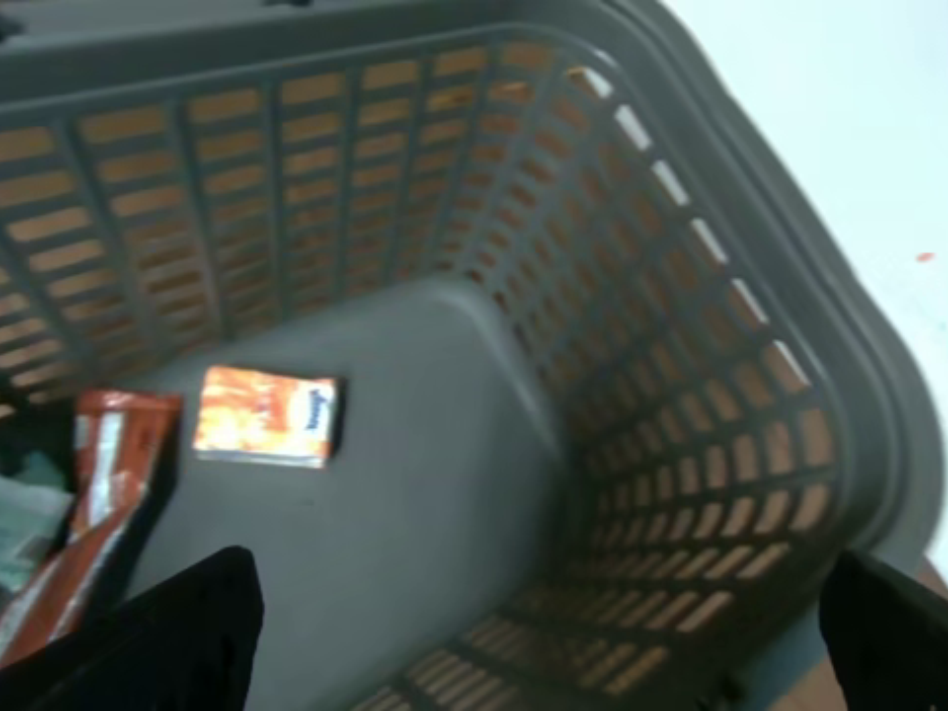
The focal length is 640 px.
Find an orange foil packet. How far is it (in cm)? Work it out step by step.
Location: (269, 413)
Edge pixels: (200, 411), (333, 427)
Apparent size = sqrt((333 - 200)^2 + (427 - 411)^2) = 134 px
Actual size ≈ 7.5 cm
Distance = focal length * actual size / apparent size = 640 * 7.5 / 134 = 35.8 cm
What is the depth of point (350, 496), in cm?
40.9
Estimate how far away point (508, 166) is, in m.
0.382
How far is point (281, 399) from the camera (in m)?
0.387
